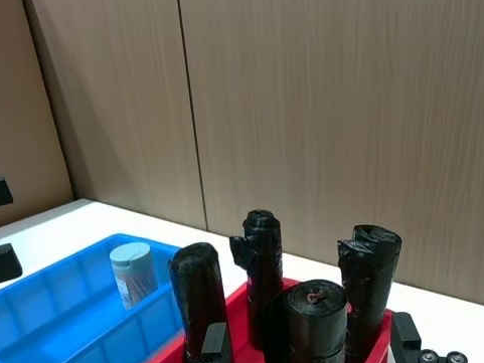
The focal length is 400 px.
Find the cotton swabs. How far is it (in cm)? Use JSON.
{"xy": [134, 273], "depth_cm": 49.5}
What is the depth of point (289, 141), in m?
0.596
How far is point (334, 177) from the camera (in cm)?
57.9
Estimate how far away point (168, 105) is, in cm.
69.2
